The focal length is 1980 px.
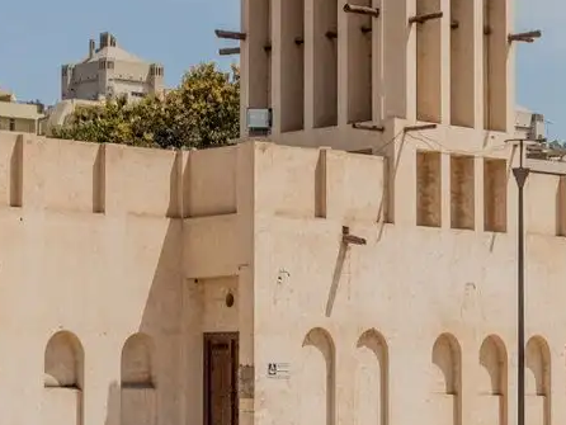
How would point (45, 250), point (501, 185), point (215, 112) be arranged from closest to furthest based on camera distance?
point (45, 250) → point (501, 185) → point (215, 112)

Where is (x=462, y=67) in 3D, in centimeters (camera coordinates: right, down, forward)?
(322, -259, 3544)

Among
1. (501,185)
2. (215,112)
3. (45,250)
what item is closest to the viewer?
(45,250)

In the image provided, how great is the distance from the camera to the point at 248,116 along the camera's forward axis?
3580cm

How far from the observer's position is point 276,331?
3141 centimetres

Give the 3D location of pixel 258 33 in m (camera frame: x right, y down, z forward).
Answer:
(-0.46, -3.30, 36.52)

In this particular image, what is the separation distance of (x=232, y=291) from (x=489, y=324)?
5468 mm

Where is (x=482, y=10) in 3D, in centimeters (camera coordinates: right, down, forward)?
(363, -366, 3585)

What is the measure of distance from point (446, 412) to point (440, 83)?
5768mm

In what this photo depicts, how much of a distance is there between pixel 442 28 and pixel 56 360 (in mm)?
9260

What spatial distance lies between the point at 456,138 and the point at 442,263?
2.25 metres

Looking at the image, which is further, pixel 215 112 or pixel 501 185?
pixel 215 112

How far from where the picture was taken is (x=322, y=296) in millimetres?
32270

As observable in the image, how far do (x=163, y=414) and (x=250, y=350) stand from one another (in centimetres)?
197

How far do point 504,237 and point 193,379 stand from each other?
6.73 meters

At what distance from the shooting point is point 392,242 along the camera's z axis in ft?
110

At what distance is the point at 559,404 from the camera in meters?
36.5

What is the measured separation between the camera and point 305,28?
35335mm

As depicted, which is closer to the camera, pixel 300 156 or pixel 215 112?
pixel 300 156

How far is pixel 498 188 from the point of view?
35828 millimetres

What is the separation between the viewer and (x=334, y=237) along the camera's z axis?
3262 centimetres

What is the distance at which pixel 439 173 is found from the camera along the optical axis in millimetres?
34548
